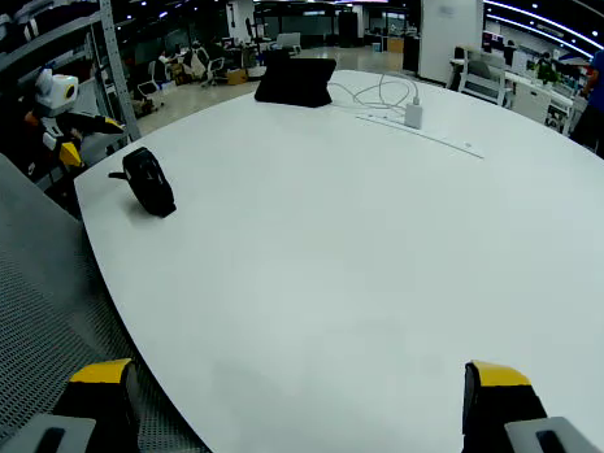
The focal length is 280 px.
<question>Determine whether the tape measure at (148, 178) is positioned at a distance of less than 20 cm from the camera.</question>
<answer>no</answer>
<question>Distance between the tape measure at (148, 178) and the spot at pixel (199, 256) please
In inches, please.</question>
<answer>5.5 in</answer>
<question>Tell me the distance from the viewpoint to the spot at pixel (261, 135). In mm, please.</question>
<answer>529 mm</answer>
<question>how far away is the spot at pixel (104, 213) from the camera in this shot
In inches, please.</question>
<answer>14.8 in</answer>
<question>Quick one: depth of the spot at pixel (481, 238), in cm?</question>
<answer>28.3 cm</answer>
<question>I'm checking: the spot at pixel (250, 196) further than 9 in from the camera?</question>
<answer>yes</answer>
